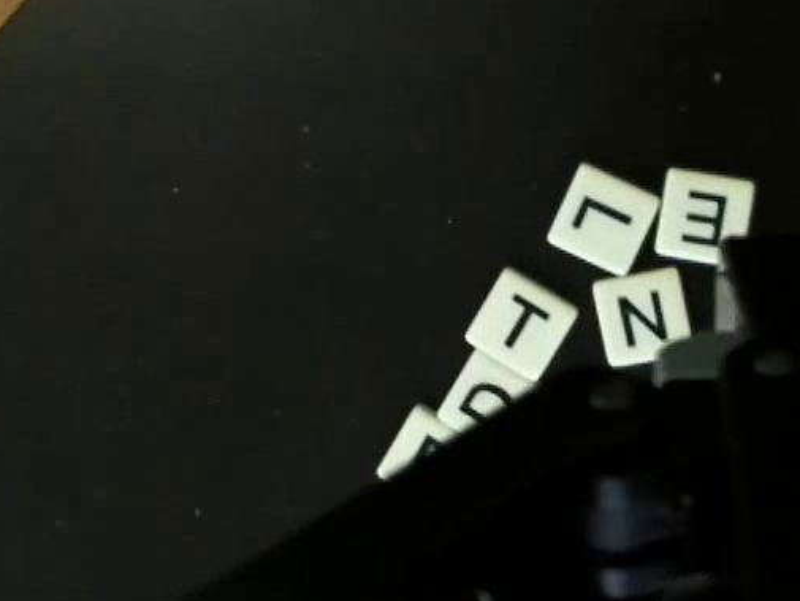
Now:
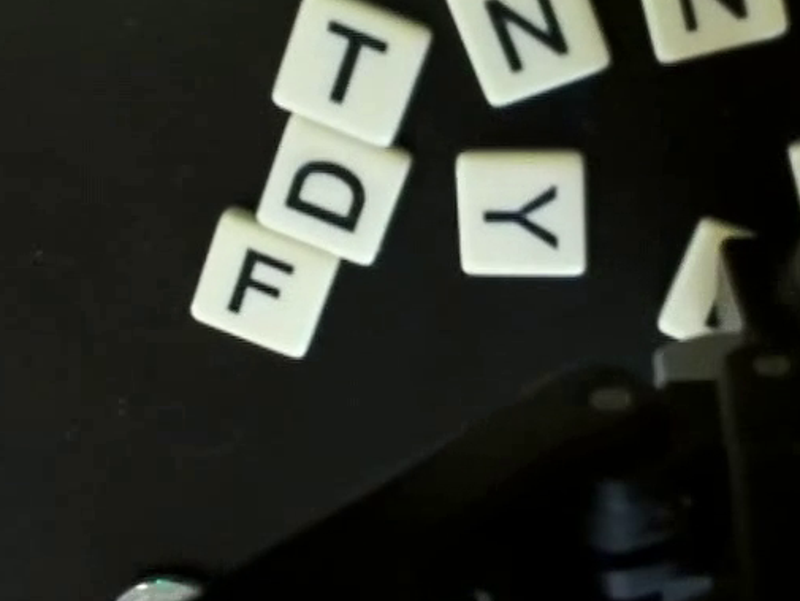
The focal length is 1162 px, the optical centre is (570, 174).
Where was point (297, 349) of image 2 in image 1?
hidden
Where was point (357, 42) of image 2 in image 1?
[529, 310]
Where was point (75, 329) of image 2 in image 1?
[291, 470]
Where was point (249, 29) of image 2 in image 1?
[458, 289]
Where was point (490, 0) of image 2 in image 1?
[621, 298]
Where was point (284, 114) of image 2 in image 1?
[470, 348]
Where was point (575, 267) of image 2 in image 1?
hidden
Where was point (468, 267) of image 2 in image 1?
hidden
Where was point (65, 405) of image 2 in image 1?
[270, 524]
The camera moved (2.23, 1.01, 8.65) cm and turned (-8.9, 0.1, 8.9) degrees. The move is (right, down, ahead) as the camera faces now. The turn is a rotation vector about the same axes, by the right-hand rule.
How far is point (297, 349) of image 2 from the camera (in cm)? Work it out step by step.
In image 1: hidden, so can't triangulate
Depth by eye: about 18.0 cm
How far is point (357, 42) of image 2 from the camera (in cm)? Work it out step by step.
In image 1: (529, 310)
Lens distortion: small
Corrected for the turn = (529, 310) rotated by (8.9, -0.1, -8.9) degrees = (535, 134)
Parallax in x = 535 - 357 = 178 px
Pixels from centre = 535 - 570 = -35 px
Depth = (focal length * move right - pixels from centre * move ahead) / parallax = (1162 * 2.23 - (-35) * 8.65) / 178 = (2591.26 - (-302.75)) / 178 = 2894.01 / 178 = 16.3 cm
